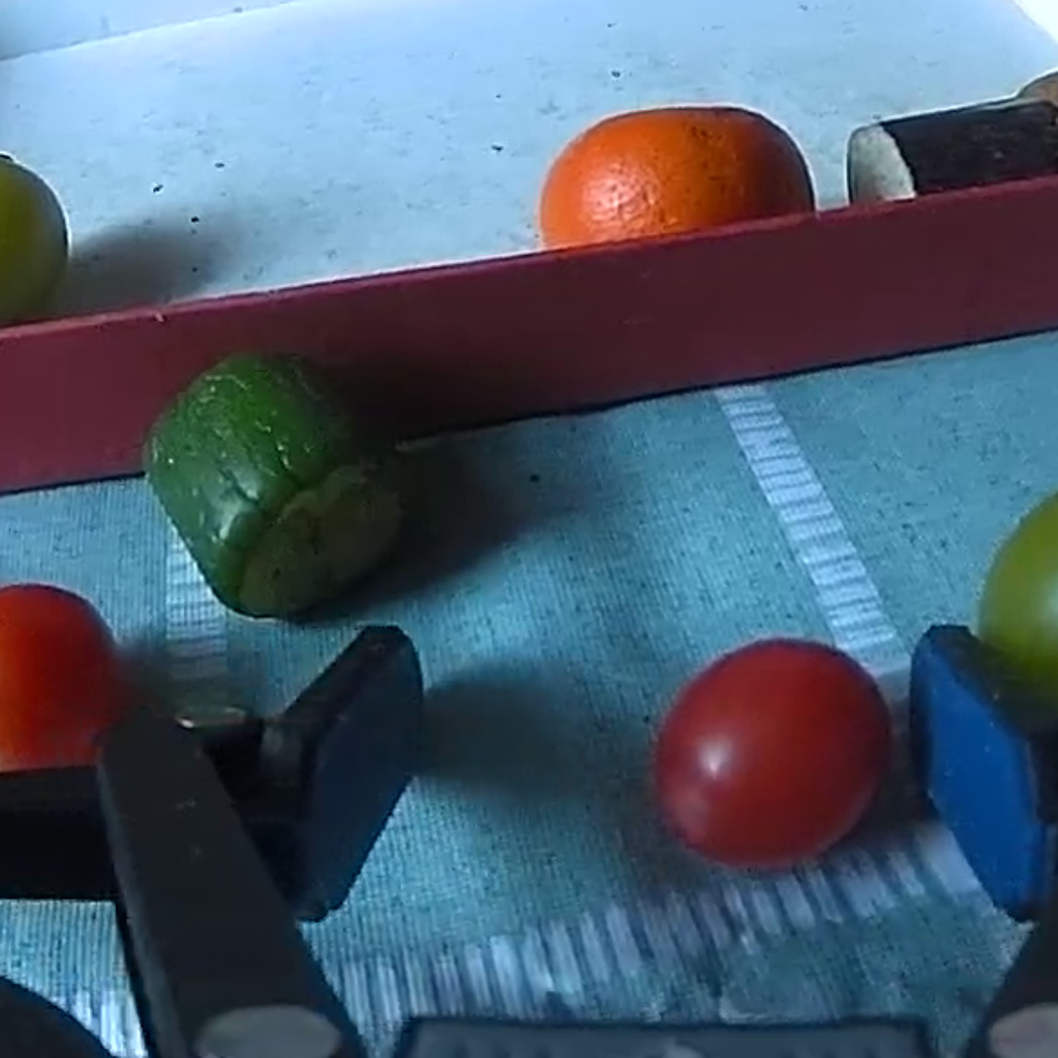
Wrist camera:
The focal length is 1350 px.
> How far off is the red box from whoever took this picture?
11.6 in.
> Width across the red tomato at (770, 753), please.
1.0 in, roughly.
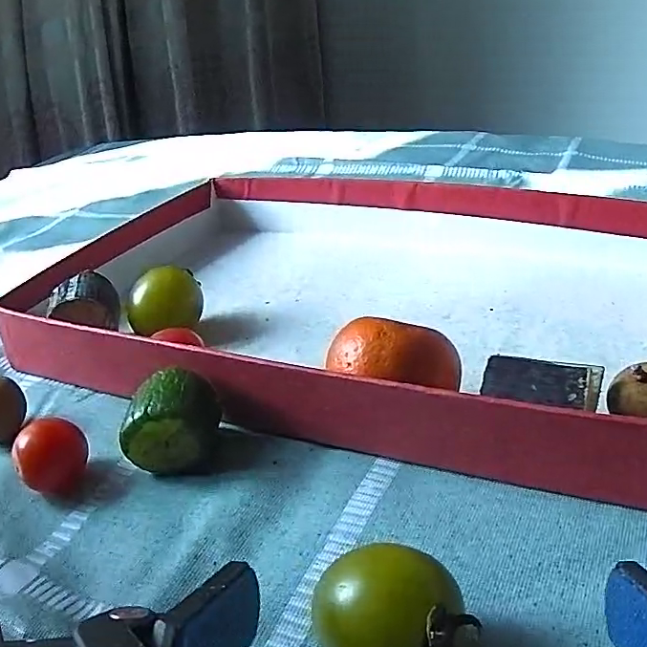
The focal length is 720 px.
> How far off is the green tomato at (389, 614) from whoever took this picture?
5.8 in.
> Width across the orange, please.
0.8 in, roughly.
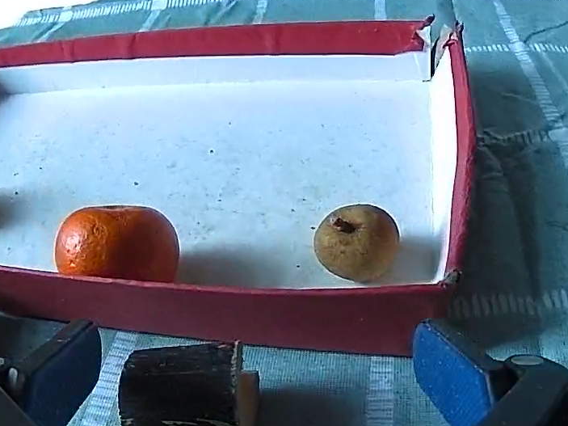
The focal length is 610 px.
> How far off is the orange from whoever took this picture?
7.7 in.
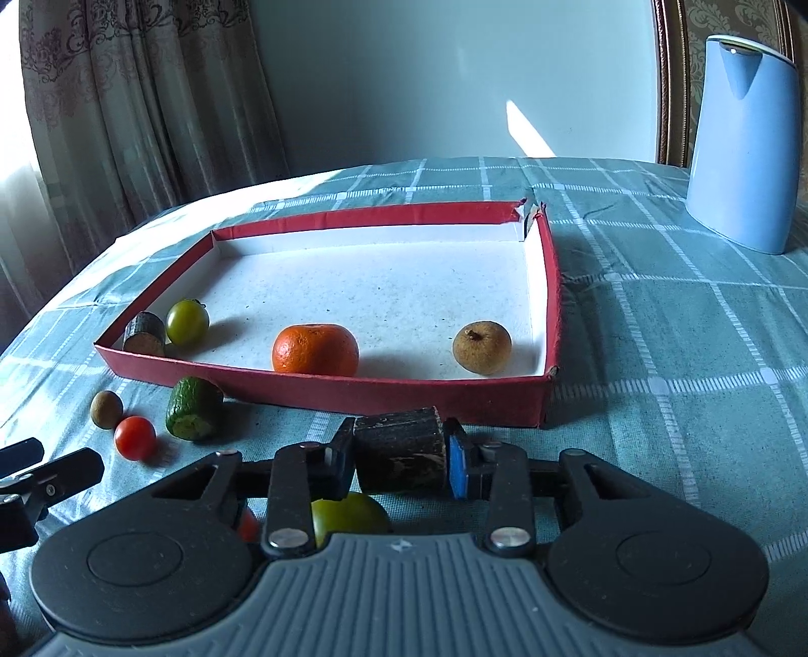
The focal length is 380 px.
> How far off is the green tomato at (186, 322) from whoever took this picture?
9.3 in.
